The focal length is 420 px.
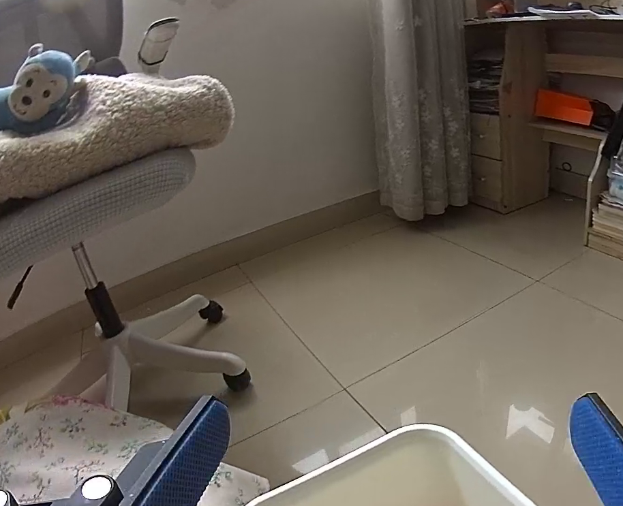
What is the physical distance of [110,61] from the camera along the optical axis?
0.806 metres

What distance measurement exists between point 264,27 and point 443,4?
0.586 metres

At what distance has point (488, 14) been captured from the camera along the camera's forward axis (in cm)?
141.7

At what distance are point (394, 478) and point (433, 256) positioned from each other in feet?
3.109

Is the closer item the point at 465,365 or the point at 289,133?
the point at 465,365

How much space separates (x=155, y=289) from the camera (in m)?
1.366

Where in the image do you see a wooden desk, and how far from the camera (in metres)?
(600,112), 1.123 metres

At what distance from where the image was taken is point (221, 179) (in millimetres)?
1375

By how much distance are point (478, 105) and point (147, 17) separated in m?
1.165

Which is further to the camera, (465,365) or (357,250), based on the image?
(357,250)

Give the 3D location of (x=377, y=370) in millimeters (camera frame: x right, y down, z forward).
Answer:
(134, 243, 842)

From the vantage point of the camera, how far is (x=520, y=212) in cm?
141.7

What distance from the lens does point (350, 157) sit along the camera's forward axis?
154.1 cm

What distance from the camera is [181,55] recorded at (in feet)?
3.897

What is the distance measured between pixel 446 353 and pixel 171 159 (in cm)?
65.5

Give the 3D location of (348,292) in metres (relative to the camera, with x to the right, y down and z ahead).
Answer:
(0.101, 0.108, 1.147)

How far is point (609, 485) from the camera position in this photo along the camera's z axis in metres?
0.067

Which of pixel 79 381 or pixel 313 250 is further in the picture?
pixel 313 250
